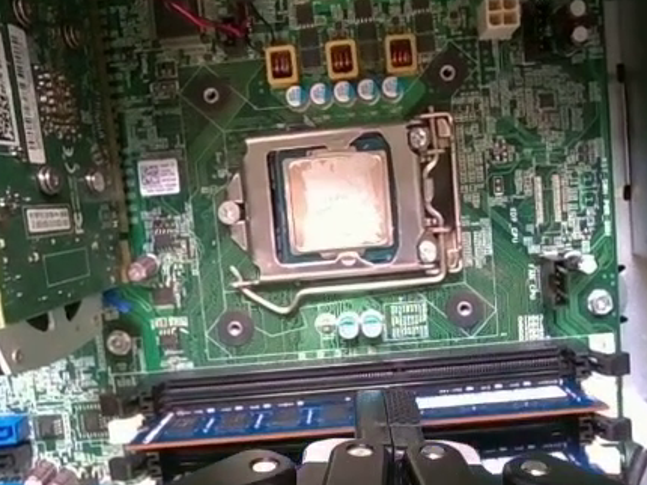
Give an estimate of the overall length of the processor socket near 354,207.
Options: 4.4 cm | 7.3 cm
7.3 cm

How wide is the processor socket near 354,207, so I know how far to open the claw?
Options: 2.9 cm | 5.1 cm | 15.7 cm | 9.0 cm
5.1 cm

